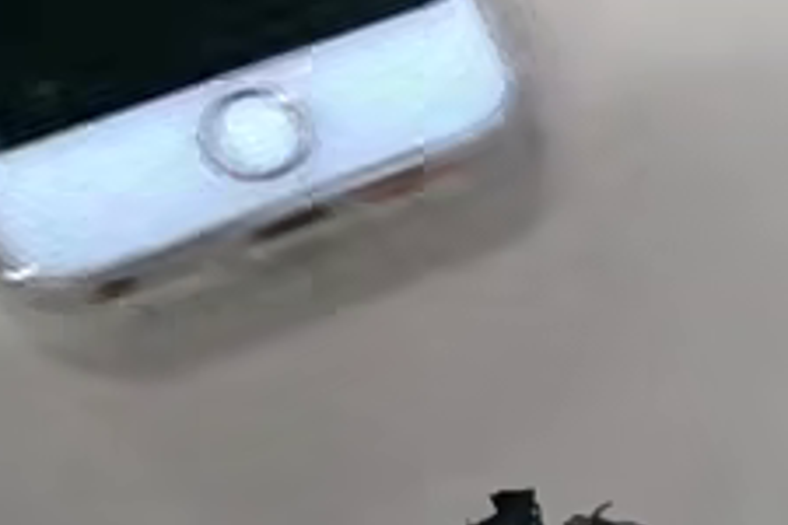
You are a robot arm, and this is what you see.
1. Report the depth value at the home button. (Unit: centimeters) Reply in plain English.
It's 13.5 cm away.
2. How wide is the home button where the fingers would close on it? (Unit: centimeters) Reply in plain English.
1.0 cm wide.
